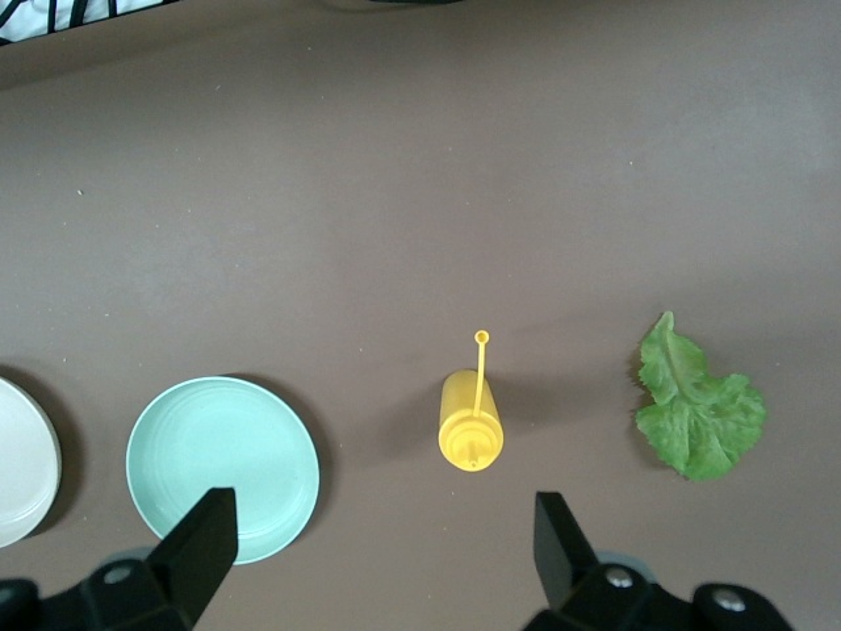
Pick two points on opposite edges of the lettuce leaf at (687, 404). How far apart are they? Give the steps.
Physical size ≈ 13.6 cm
Opposite edges: (643, 366), (743, 452)
Size in pixels = √((743 - 643)² + (452 - 366)²) = 132 px
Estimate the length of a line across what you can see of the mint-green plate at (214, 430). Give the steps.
Physical size ≈ 19.8 cm
Opposite edges: (131, 433), (316, 498)
Size in pixels = √((316 - 131)² + (498 - 433)²) = 196 px
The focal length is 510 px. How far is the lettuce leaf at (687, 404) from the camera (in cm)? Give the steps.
Depth = focal length × physical size / size in pixels = 510 × 13.6 / 132 = 52.5 cm
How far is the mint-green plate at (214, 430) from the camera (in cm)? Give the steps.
Depth = focal length × physical size / size in pixels = 510 × 19.8 / 196 = 51.5 cm
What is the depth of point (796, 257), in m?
0.486
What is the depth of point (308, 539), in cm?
54.3
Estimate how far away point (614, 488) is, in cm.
52.1
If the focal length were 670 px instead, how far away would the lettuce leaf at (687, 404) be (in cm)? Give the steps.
Depth = focal length × physical size / size in pixels = 670 × 13.6 / 132 = 69.0 cm
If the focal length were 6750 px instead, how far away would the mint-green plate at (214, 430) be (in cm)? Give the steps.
Depth = focal length × physical size / size in pixels = 6750 × 19.8 / 196 = 681.9 cm
